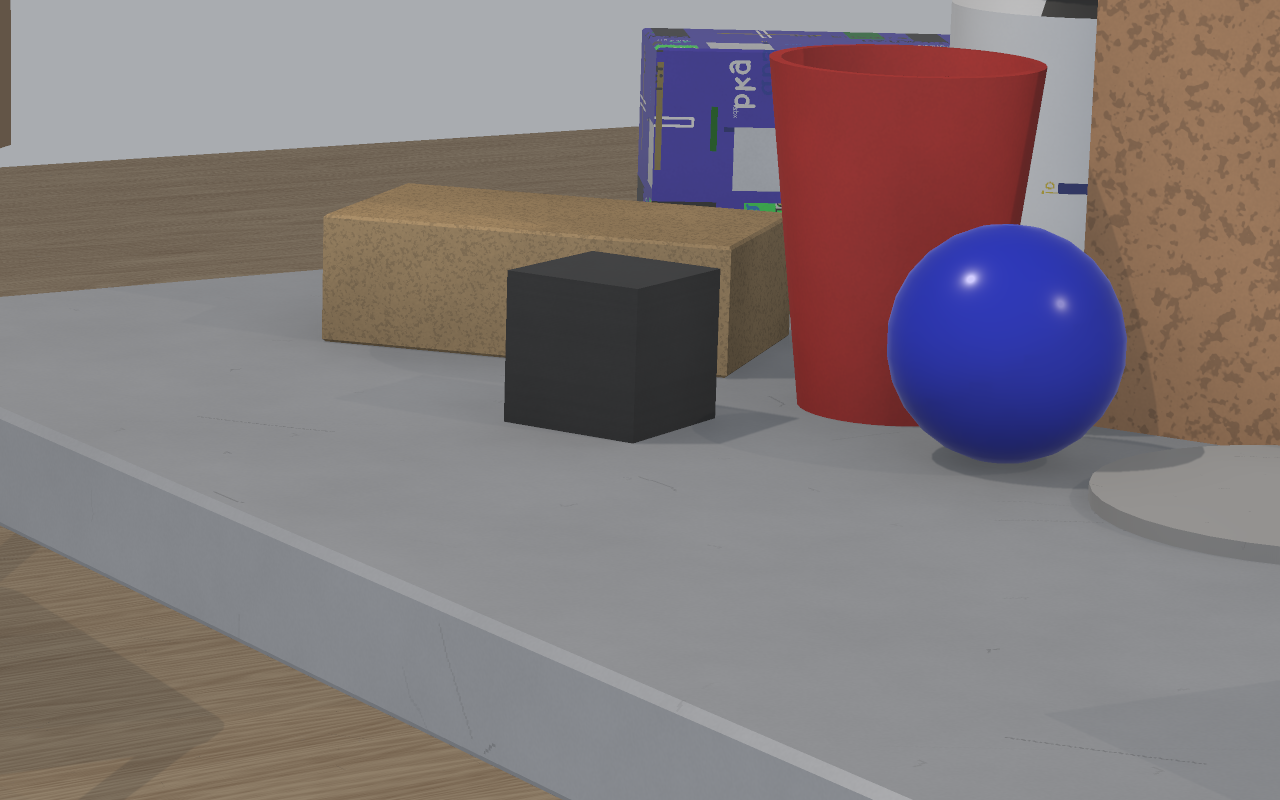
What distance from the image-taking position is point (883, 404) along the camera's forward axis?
3.072 ft

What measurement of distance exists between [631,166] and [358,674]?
5.222 metres

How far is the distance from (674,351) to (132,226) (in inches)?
174.56

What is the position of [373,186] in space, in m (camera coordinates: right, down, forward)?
(-0.402, -0.322, 5.712)

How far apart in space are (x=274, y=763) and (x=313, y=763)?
30mm

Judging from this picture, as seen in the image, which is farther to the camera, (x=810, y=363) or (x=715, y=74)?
(x=715, y=74)

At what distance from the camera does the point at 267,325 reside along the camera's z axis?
1.041 meters

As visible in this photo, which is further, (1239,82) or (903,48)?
(903,48)

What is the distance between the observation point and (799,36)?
1142 millimetres

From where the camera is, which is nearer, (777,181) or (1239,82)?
(1239,82)

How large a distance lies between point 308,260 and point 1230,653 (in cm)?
436.5

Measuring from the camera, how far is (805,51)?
962mm

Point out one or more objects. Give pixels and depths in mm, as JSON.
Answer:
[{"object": "cube", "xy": [611, 345], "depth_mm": 908}, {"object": "cup", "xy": [886, 193], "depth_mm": 919}]

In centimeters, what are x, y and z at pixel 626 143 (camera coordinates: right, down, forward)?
(-2.2, -42.3, 624.8)

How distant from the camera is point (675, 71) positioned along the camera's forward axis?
3.622ft

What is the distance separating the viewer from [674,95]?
1.105 m

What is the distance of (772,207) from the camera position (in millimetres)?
1115

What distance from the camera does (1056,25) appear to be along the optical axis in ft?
3.356
